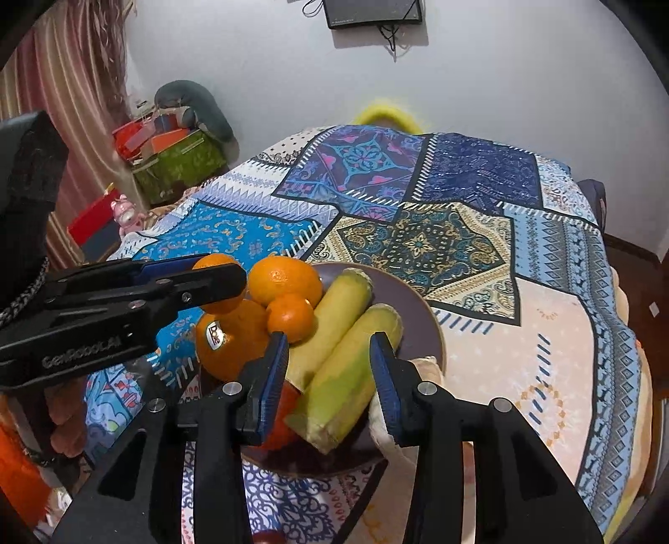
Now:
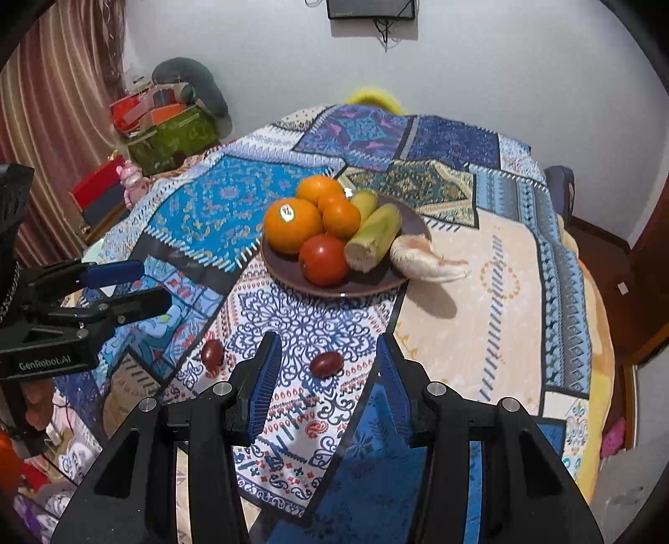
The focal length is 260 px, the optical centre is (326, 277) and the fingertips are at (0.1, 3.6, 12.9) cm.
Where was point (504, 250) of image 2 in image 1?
[552, 361]
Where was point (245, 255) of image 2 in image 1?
[186, 370]
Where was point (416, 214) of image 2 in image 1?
[427, 309]
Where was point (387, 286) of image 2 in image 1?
[358, 466]
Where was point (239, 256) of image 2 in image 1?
[180, 370]
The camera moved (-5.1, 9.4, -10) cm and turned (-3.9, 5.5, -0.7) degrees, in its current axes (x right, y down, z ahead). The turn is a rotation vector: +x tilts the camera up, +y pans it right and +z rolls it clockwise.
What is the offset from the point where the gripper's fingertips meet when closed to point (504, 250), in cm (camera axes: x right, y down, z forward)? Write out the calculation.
Match in image 1: (552, 361)
Lens distortion: too large to triangulate
Estimated depth ≈ 26.5 cm
Right of the camera ≈ 22.1 cm
Down from the camera ≈ -3.3 cm
From the fingertips = (right, down, depth) - fingertips = (22.1, -3.3, 26.5) - (0.1, 3.6, 12.9) = (22.0, -6.9, 13.6) cm
Between the fingers? no
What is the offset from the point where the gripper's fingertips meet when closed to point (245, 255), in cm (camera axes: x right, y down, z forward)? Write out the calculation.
Match in image 1: (186, 370)
Lens distortion: too large to triangulate
Estimated depth ≈ 28.9 cm
Right of the camera ≈ -9.4 cm
Down from the camera ≈ -2.5 cm
From the fingertips = (right, down, depth) - fingertips = (-9.4, -2.5, 28.9) - (0.1, 3.6, 12.9) = (-9.5, -6.1, 16.0) cm
Between the fingers? no
